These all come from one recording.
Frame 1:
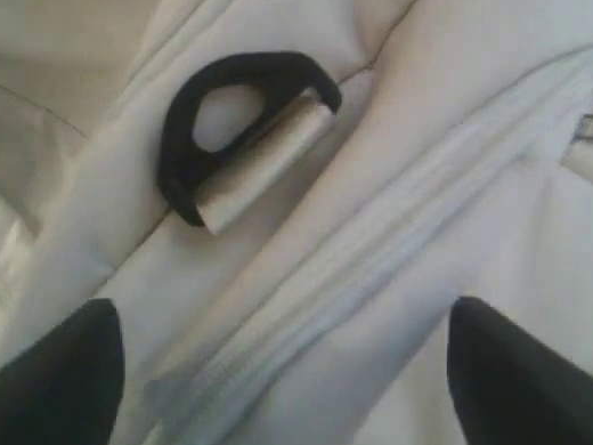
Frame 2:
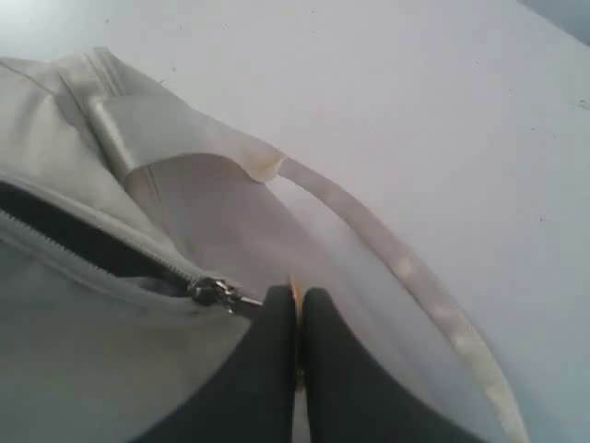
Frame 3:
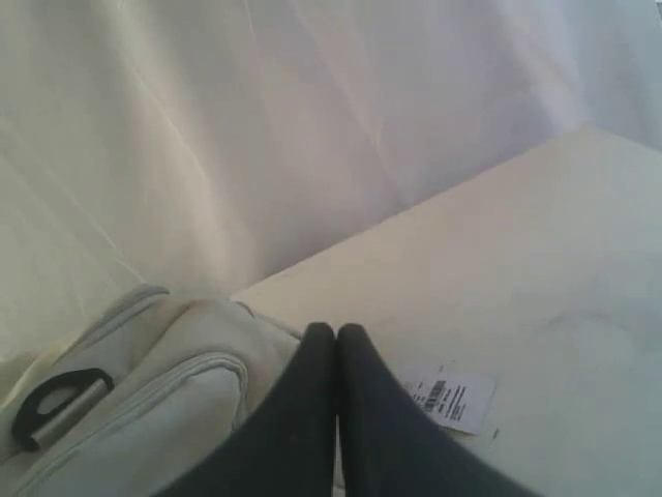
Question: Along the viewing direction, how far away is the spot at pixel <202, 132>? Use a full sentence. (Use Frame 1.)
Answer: The spot at pixel <202, 132> appears at a camera distance of 0.129 metres.

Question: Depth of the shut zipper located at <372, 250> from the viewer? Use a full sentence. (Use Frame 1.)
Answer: Seen from the camera, the shut zipper located at <372, 250> lies at a depth of 0.119 metres.

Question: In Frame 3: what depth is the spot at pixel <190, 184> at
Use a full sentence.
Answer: The z-distance from the camera to the spot at pixel <190, 184> is 0.810 metres.

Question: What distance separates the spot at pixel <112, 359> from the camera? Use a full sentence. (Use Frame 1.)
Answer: The distance between the lens and the spot at pixel <112, 359> is 0.112 metres.

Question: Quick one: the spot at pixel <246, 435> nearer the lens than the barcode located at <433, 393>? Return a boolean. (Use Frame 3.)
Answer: True

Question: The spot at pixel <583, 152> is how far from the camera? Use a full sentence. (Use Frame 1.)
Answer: The camera is separated from the spot at pixel <583, 152> by 0.210 metres.

